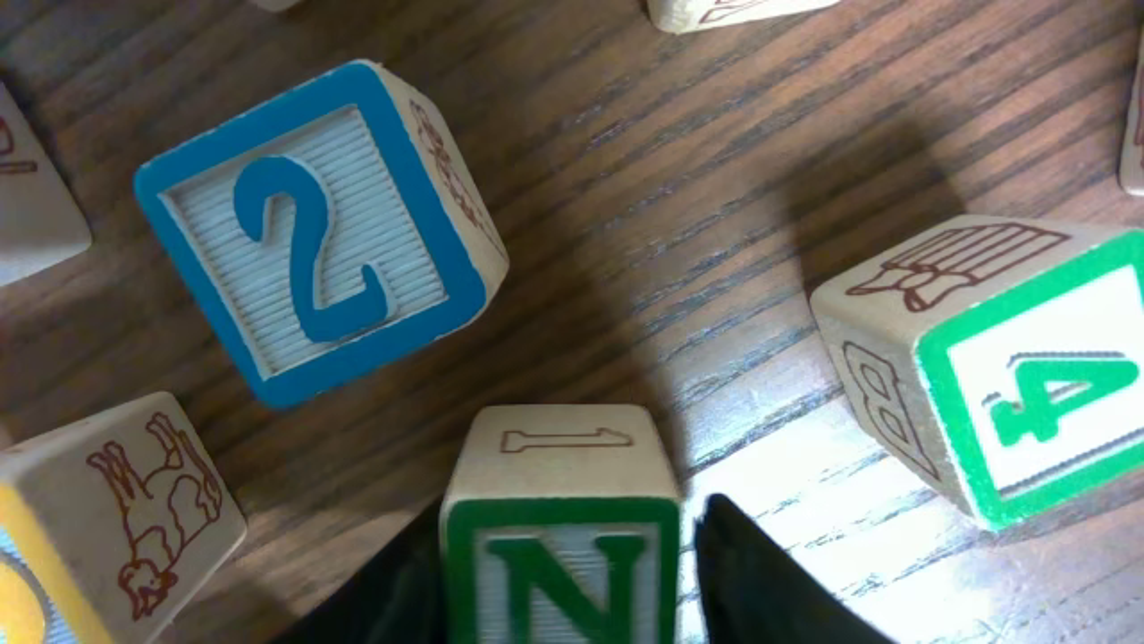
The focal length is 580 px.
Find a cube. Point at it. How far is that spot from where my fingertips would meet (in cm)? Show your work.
Where the fingertips would meet: at (570, 528), depth ~ 9.5 cm
Cube: at (562, 498), depth ~ 7.0 cm
Ahead = object depth - fingertip depth = 7.0 - 9.5 = -2.5 cm
Right of the fingertips ~ -0.1 cm
Down from the fingertips ~ -1.3 cm
Straight-line distance = sqrt(ahead**2 + right**2 + down**2) = sqrt((-2.5)**2 + (-0.1)**2 + (-1.3)**2) = 2.8 cm
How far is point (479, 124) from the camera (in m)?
0.089
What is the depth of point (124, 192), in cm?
8.9
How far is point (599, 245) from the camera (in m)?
0.094
